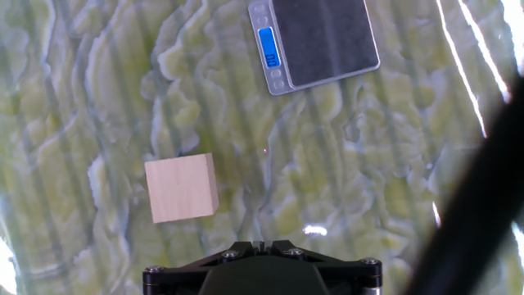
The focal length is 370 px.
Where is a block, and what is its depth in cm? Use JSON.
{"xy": [181, 176], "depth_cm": 36.2}
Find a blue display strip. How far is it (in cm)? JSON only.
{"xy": [264, 32], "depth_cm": 41.0}
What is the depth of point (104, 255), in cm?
42.1
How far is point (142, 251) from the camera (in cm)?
42.2
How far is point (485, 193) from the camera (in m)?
0.430
